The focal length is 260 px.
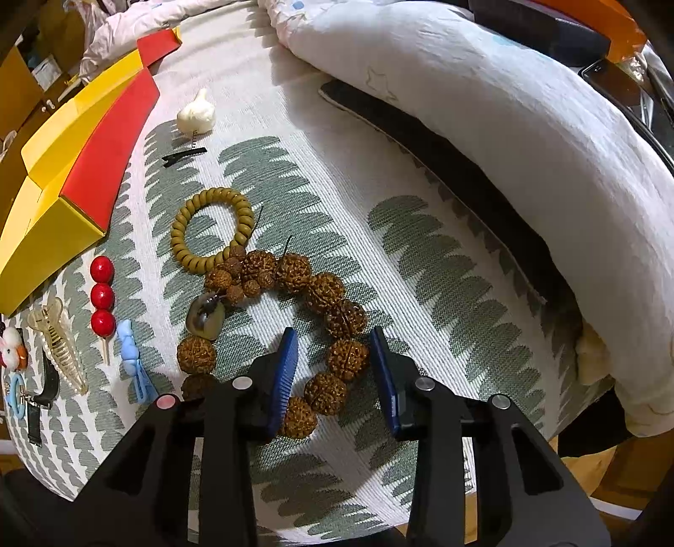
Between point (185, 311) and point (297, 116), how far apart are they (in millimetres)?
178

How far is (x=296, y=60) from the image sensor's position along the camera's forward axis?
229mm

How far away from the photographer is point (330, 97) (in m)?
0.207

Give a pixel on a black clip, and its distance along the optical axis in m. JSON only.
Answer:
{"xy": [180, 155], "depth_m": 0.171}

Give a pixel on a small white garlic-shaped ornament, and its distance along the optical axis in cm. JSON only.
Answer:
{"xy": [197, 116], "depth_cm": 15.8}

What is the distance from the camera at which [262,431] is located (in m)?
0.063

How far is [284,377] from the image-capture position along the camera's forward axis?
89mm

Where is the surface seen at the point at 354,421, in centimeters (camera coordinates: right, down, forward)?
(1.0, 7.2, 11.0)

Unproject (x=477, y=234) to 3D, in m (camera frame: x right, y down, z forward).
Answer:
(0.096, -0.024, 0.153)

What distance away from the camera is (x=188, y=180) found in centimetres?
16.3

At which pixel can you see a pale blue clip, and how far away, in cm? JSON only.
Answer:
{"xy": [133, 366], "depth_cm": 11.7}

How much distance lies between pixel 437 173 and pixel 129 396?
0.887ft

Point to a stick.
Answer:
[102,297]

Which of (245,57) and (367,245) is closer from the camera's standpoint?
(367,245)

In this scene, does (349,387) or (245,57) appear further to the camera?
(245,57)

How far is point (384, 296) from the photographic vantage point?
0.136 meters

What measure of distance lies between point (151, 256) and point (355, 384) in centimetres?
15.0

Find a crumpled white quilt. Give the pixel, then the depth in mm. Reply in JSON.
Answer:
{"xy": [506, 126], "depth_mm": 82}

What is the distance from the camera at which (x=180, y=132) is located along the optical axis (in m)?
0.188

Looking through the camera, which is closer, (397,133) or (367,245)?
(367,245)

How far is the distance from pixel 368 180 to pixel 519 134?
0.347 ft

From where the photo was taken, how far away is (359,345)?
4.45 inches
